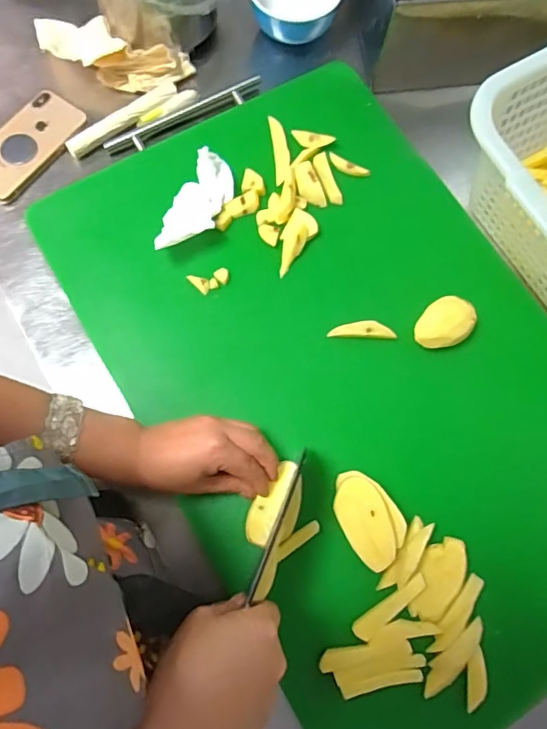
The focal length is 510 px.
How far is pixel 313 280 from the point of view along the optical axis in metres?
0.530

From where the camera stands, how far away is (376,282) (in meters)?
0.535

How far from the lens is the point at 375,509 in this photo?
445mm

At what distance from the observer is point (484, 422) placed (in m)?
0.486

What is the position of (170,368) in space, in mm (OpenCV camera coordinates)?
(-103, 4, 514)

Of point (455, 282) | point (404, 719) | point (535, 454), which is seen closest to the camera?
point (404, 719)

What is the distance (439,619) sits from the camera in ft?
1.419

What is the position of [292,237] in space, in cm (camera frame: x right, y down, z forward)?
(1.9, -13.0, 52.7)

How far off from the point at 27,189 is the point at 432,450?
1.652ft

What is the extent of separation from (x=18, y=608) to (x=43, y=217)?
434 mm

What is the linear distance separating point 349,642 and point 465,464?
0.612ft

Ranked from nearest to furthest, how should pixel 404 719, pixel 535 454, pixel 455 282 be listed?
pixel 404 719
pixel 535 454
pixel 455 282

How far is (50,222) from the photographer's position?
536 mm

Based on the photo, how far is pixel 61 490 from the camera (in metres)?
0.270

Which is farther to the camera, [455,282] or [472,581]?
[455,282]

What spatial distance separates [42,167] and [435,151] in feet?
1.519

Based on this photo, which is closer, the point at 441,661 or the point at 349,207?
the point at 441,661

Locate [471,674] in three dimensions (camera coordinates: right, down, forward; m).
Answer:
(0.163, 0.255, 0.423)

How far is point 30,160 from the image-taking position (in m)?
0.561

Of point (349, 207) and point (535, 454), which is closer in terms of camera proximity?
point (535, 454)

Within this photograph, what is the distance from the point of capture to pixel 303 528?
0.452m

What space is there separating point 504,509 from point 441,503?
0.187 ft
